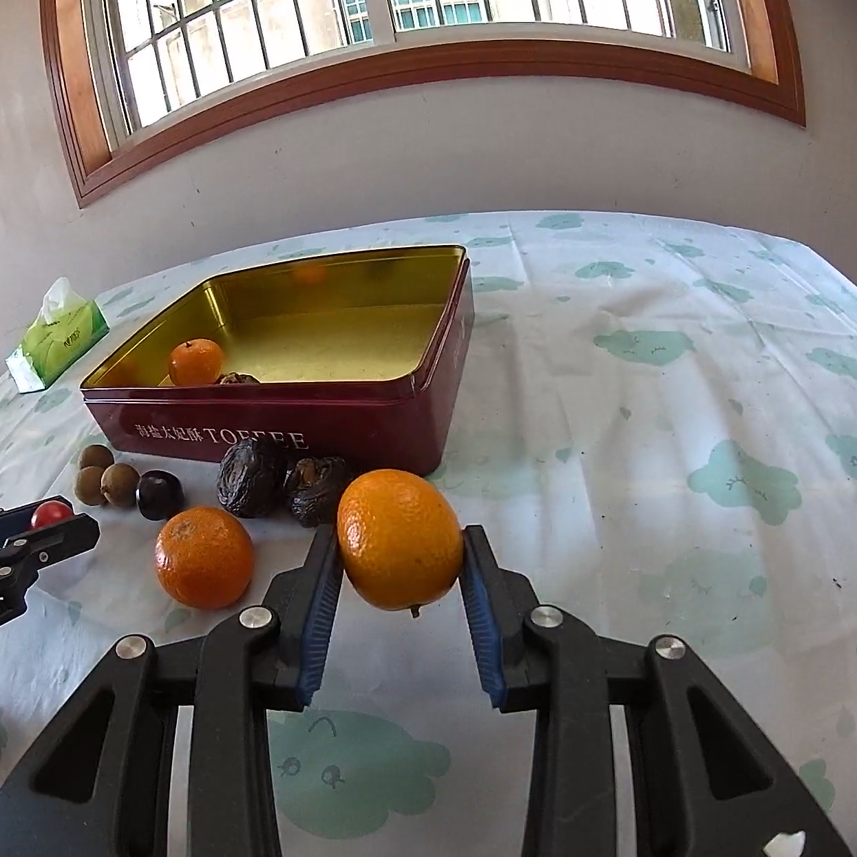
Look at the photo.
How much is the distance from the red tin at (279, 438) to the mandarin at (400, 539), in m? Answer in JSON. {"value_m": 0.107}
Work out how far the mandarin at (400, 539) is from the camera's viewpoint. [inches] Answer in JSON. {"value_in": 4.1}
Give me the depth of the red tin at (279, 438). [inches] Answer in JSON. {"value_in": 7.5}
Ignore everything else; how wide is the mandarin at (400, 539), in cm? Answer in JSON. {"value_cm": 3.3}
